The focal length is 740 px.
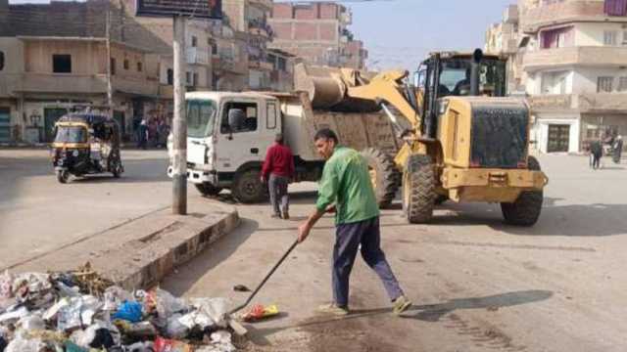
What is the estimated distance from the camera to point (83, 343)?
499cm

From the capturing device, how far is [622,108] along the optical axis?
5247 centimetres

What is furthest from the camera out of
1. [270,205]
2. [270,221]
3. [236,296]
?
[270,205]

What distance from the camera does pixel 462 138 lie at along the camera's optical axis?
12312 mm

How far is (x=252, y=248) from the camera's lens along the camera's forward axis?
34.8 ft

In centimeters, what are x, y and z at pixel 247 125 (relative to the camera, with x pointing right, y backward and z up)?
(-143, -1602, 109)

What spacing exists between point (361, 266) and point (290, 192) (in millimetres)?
10073

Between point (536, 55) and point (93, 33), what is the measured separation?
3356 cm

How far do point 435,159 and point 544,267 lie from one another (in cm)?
460

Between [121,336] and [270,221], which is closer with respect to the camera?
[121,336]

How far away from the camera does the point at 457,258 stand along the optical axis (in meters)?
10.0

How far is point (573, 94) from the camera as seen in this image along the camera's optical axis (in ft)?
179

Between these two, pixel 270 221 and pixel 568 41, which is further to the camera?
pixel 568 41

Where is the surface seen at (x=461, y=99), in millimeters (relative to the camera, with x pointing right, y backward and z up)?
(2498, -12500, 1294)

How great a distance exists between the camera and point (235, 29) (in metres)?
76.9

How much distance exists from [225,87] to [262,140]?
55602mm

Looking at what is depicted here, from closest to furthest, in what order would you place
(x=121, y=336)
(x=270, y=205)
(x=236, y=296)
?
(x=121, y=336), (x=236, y=296), (x=270, y=205)

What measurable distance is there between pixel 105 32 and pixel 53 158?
114ft

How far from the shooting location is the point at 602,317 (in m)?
7.00

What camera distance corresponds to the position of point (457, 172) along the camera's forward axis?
12.1m

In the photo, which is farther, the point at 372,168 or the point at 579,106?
the point at 579,106

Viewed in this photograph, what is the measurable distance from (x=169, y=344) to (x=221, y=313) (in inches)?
29.1

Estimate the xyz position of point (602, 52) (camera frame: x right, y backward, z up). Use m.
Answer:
(20.95, -53.94, 9.00)
